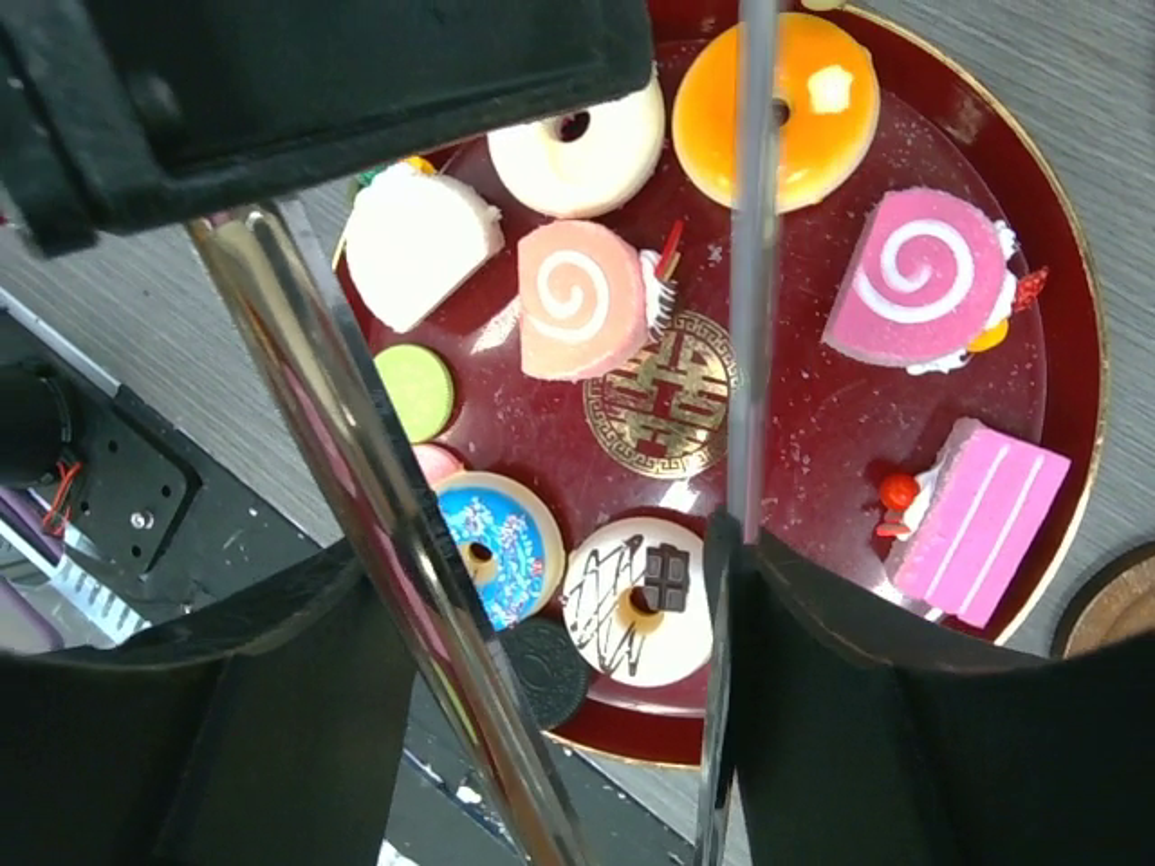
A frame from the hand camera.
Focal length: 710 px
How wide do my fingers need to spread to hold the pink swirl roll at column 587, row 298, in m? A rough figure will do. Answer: 0.05 m.
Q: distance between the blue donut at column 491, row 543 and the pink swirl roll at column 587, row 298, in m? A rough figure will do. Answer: 0.10 m.
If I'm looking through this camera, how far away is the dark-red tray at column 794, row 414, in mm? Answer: 278 mm.
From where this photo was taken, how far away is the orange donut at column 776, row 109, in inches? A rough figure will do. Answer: 10 in.
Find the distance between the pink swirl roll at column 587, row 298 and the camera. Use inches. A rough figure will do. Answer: 10 in.
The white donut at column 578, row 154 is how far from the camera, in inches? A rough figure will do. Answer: 10 in.
